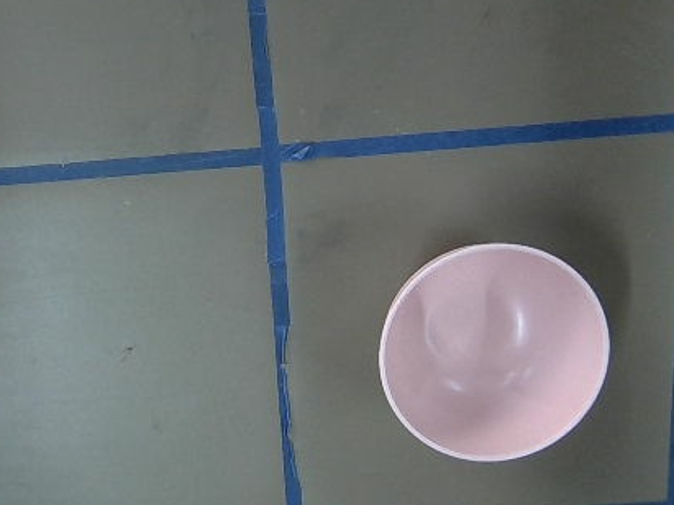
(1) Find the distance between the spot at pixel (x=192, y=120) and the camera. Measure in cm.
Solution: 42.2
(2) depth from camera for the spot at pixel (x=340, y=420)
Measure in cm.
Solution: 46.6
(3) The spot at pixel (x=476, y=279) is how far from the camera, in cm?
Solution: 44.6
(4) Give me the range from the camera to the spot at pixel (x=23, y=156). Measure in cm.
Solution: 41.9
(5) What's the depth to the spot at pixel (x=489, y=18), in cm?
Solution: 42.3
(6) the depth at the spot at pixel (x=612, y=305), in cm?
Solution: 46.3
